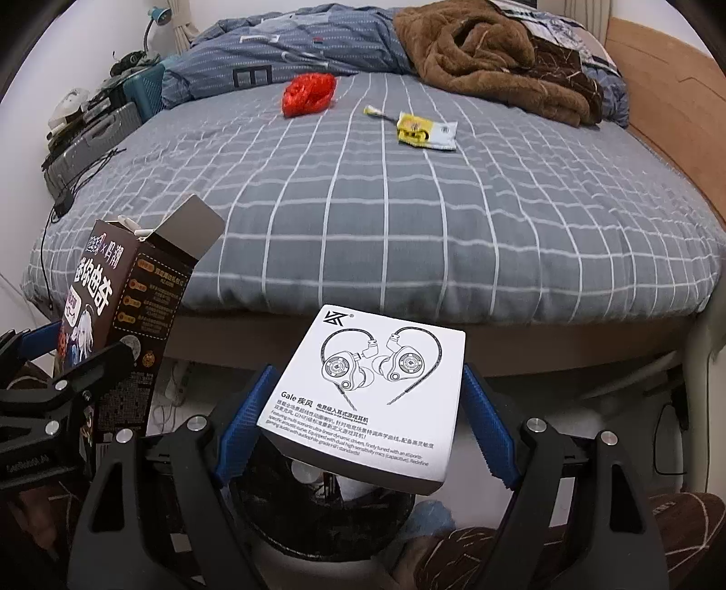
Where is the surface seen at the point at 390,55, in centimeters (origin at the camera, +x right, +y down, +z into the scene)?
(7.0, -80.1, 67.3)

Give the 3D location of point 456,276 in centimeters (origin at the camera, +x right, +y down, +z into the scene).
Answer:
(7.0, -1.6, 21.9)

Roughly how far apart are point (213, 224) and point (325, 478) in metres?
0.538

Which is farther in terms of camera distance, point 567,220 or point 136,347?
point 567,220

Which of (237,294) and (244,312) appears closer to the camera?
(237,294)

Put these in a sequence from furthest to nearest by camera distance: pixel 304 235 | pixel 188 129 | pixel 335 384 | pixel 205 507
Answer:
pixel 188 129 → pixel 304 235 → pixel 335 384 → pixel 205 507

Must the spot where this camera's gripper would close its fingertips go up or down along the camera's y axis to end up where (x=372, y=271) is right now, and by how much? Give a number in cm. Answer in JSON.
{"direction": "up", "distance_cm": 5.6}

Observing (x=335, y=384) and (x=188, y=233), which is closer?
(x=335, y=384)

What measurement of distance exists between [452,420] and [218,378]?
2.495ft

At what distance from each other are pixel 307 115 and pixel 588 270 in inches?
18.78

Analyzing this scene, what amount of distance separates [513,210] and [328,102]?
14.90 inches

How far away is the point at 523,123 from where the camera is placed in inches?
16.32

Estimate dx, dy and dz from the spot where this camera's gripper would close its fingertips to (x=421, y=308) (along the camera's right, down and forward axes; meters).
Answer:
(0.041, -0.026, 0.100)

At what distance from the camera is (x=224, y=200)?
0.249 metres

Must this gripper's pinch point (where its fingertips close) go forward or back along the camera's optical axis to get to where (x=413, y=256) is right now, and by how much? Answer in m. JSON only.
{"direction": "forward", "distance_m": 0.087}

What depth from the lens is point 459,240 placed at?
0.720 feet

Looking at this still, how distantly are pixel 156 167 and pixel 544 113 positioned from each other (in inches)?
32.73

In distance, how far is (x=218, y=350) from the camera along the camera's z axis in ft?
1.219

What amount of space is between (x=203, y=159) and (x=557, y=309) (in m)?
0.489

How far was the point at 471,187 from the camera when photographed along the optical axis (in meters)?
0.247

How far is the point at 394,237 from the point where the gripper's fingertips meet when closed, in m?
0.123

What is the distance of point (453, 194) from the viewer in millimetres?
240

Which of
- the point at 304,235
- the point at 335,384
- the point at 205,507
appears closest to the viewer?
the point at 205,507

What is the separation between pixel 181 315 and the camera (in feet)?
0.952

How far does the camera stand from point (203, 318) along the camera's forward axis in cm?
29.2

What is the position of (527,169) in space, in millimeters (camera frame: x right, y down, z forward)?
(207, -166, 299)

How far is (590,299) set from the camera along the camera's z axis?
0.214m
